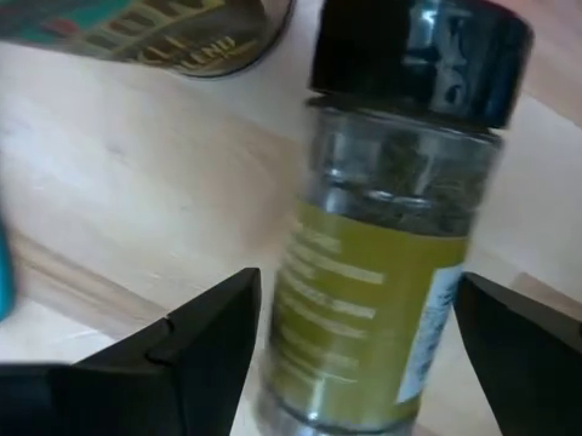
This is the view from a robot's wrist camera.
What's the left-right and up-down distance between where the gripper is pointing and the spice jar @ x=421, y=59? right: 0.7 centimeters / up: 5.8 centimeters
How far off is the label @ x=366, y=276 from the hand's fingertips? 3.0 centimeters
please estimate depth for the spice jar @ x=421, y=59 7.0 centimeters
